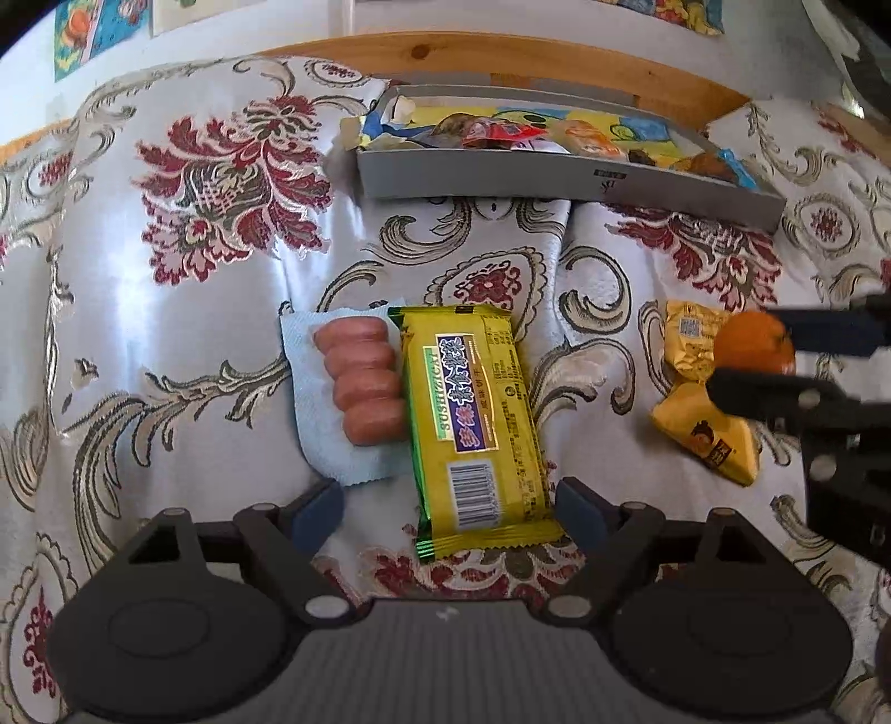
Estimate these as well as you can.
Prompt: Suppose the camera sits at the origin with axes x right, y down, z forward. Where, in meters, is the yellow snack bar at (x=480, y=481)?
Response: (0.012, 0.036, 0.152)

